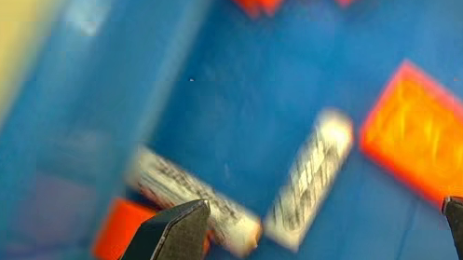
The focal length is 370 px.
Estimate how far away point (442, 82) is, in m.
0.15
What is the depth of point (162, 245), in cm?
7.1
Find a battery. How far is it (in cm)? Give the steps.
Pixel: (156, 176)
Opposite edges: (135, 164), (257, 243)
Size in the image = sqrt((257 - 135)**2 + (243 - 164)**2) = 145 px
True size ~ 4.7 cm
Distance = focal length * true size / size in the image = 370 * 4.7 / 145 = 12.0 cm
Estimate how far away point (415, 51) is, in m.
0.15
